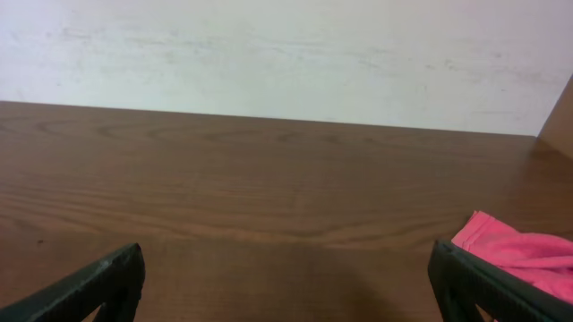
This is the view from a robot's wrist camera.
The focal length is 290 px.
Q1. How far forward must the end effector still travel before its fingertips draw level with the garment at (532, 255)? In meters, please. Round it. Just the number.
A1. 0.16

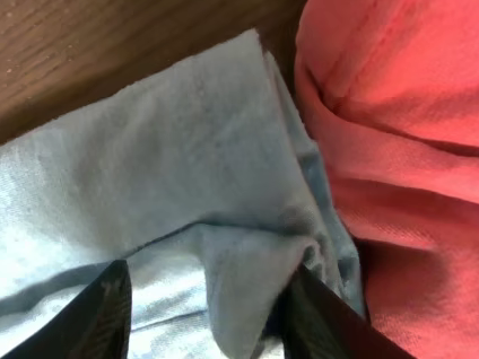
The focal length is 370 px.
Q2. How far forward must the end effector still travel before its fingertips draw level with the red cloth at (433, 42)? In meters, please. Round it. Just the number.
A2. 0.01

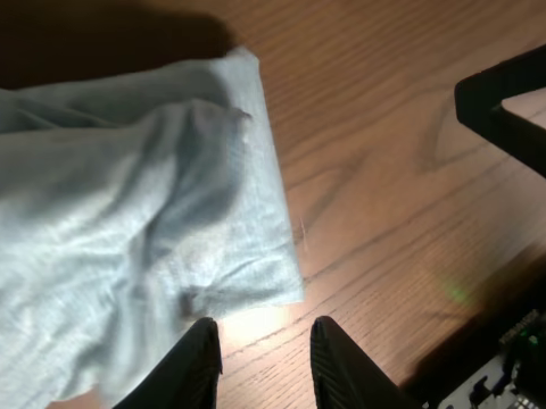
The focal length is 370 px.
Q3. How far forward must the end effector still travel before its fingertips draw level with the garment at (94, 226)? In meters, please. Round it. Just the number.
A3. 0.07

